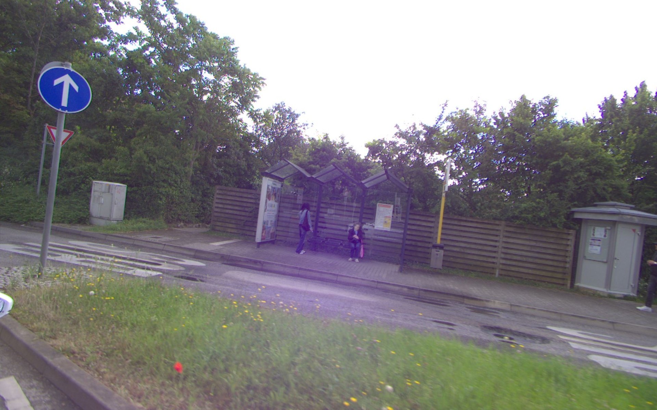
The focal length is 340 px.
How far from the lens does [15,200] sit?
1122 centimetres

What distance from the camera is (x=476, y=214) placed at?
1150cm

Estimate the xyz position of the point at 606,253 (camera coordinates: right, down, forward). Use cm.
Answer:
(825, 114, 1007)

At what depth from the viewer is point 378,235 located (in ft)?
39.0

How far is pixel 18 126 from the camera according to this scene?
1540 centimetres

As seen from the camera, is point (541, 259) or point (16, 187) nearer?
point (541, 259)

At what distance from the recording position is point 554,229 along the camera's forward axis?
10735 millimetres

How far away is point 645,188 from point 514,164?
6047 mm

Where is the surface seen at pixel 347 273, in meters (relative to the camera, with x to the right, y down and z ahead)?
(0.44, 1.46, 8.62)

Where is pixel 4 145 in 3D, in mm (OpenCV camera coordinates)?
(-14908, -3039, 15455)

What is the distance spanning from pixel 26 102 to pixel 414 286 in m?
19.8

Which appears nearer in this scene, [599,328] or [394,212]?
[599,328]

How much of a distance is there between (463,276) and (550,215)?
470 centimetres

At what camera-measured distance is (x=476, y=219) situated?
11202mm

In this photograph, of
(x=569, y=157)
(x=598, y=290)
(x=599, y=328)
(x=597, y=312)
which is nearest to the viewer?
(x=599, y=328)

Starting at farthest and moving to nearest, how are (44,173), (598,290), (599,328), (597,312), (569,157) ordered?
1. (44,173)
2. (569,157)
3. (598,290)
4. (597,312)
5. (599,328)

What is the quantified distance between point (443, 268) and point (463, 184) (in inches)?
116

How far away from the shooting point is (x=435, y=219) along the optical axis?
11473 mm

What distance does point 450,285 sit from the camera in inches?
343

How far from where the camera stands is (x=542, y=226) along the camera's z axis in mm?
10756

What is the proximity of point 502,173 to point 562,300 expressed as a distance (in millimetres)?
6218

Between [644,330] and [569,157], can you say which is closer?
[644,330]

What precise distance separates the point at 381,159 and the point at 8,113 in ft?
54.5
